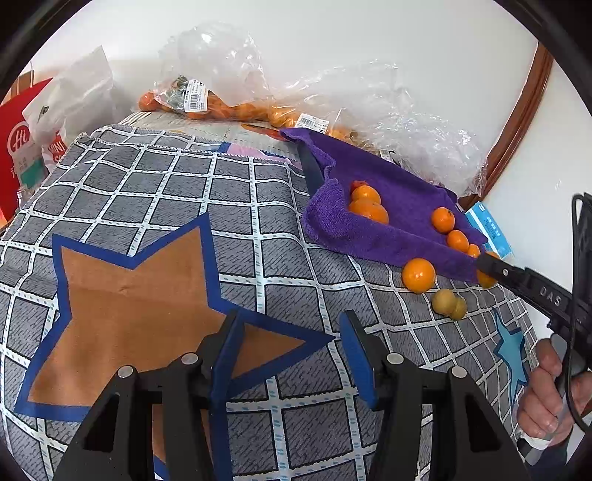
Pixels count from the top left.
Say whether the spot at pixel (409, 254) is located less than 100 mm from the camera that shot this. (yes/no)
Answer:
No
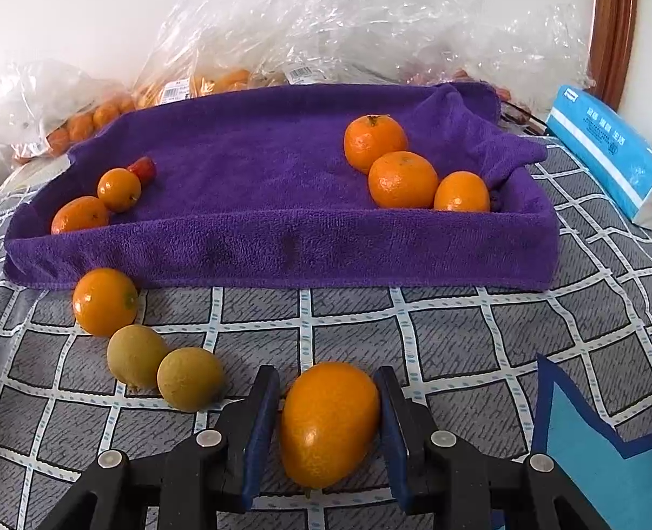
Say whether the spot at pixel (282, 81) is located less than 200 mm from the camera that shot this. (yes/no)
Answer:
No
